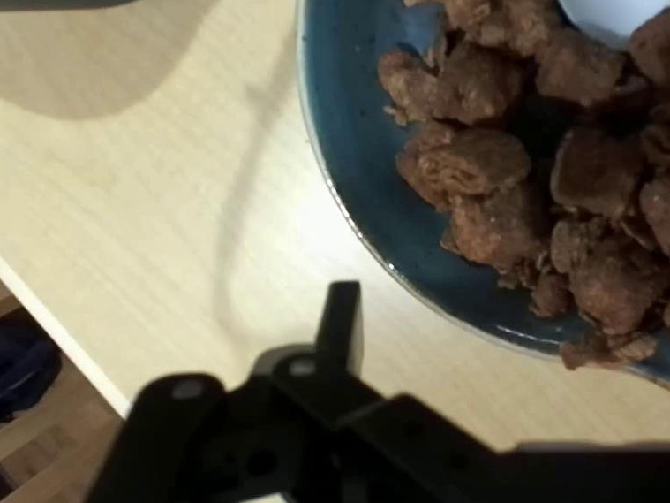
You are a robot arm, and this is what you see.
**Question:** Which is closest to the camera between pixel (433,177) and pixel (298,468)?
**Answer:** Pixel (298,468).

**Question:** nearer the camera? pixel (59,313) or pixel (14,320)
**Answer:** Pixel (59,313).

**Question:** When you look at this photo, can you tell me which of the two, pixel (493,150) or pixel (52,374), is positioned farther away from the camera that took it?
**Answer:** Pixel (52,374).

